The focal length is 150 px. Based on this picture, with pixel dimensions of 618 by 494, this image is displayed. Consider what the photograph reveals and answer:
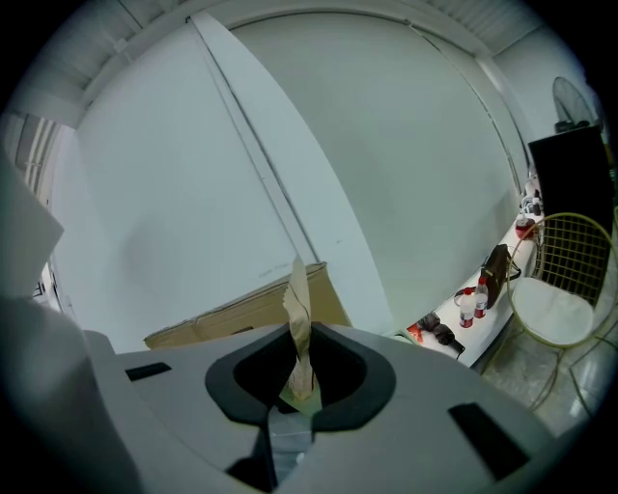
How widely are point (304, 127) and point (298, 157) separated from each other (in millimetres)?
59

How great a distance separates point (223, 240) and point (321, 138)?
1.110ft

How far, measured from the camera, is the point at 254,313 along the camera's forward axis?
0.753 feet

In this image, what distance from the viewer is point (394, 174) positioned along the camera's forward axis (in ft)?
1.12

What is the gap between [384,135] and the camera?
331mm

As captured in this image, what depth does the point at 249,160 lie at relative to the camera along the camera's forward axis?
0.748 ft

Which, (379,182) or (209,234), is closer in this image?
(209,234)

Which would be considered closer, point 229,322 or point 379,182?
point 229,322

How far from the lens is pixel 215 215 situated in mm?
237

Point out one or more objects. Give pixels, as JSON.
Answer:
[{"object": "tan toothbrush", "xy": [297, 323]}]

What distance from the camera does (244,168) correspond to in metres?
0.23

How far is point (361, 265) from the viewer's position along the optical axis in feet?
0.78

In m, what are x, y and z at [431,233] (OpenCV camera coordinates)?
(0.368, -0.046, 0.363)

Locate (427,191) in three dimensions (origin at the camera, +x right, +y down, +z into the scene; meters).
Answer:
(0.356, -0.171, 0.351)

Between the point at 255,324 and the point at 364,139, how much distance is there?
1.664ft

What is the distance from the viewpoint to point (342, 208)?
0.738 ft

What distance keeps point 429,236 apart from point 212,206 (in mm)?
553

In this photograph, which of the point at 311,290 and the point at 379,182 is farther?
the point at 379,182
